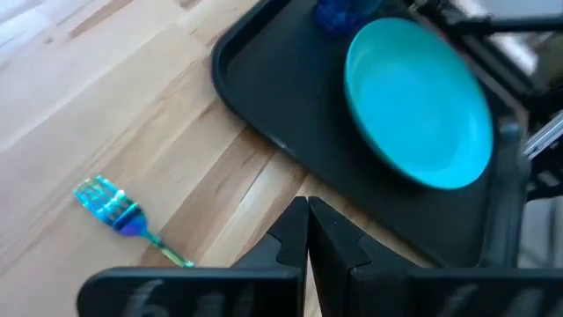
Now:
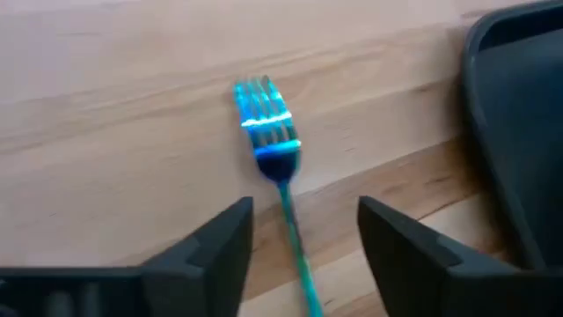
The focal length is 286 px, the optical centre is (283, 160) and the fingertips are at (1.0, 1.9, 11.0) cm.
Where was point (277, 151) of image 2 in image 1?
[124, 217]
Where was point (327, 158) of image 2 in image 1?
[168, 195]
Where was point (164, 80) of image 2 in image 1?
[25, 219]
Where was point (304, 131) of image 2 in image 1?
[141, 190]
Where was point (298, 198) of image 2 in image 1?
[163, 230]
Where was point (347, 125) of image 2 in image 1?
[168, 167]
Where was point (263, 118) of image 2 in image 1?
[105, 204]
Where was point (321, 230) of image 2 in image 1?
[191, 237]
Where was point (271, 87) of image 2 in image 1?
[100, 179]
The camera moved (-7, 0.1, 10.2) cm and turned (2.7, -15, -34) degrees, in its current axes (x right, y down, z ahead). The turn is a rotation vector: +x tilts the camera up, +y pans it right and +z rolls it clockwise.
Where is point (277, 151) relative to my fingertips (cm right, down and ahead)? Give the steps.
Match in image 1: (124, 217)
Lens distortion: small
Corrected for the turn = (124, 217) rotated by (-2.7, 15, 34) degrees = (200, 155)
Parallax in x = 200 − 277 = -77 px
Pixels from centre = 200 − 283 = -83 px
Depth = (focal length × move right − pixels from centre × move ahead) / parallax = (286 × (-7) − (-83) × 10.2) / (-77) = (-2002 − (-846.6)) / (-77) = -1155.4 / (-77) = 15.0 cm
Right of the camera = (x − centre x) × depth / focal length = (277 − 283) × 15.0 / 286 = -0.3 cm
Down from the camera = (y − centre y) × depth / focal length = (151 − 160) × 15.0 / 286 = -0.5 cm
From the fingertips = (right, down, depth) − fingertips = (-0.3, -0.5, 15.0) − (1.0, 1.9, 11.0) = (-1.3, -2.4, 4.0) cm
Between the fingers? no
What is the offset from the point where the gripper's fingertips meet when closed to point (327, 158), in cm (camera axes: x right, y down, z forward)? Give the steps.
Match in image 1: (168, 195)
Lens distortion: small
Corrected for the turn = (168, 195) rotated by (-2.7, 15, 34) degrees = (241, 160)
Parallax in x = 241 − 327 = -86 px
Pixels from centre = 241 − 283 = -42 px
Depth = (focal length × move right − pixels from centre × move ahead) / parallax = (286 × (-7) − (-42) × 10.2) / (-86) = (-2002 − (-428.4)) / (-86) = -1573.6 / (-86) = 18.3 cm
Right of the camera = (x − centre x) × depth / focal length = (327 − 283) × 18.3 / 286 = 2.8 cm
Down from the camera = (y − centre y) × depth / focal length = (158 − 160) × 18.3 / 286 = -0.1 cm
From the fingertips = (right, down, depth) − fingertips = (2.8, -0.1, 18.3) − (1.0, 1.9, 11.0) = (1.8, -2.0, 7.3) cm
Between the fingers? no
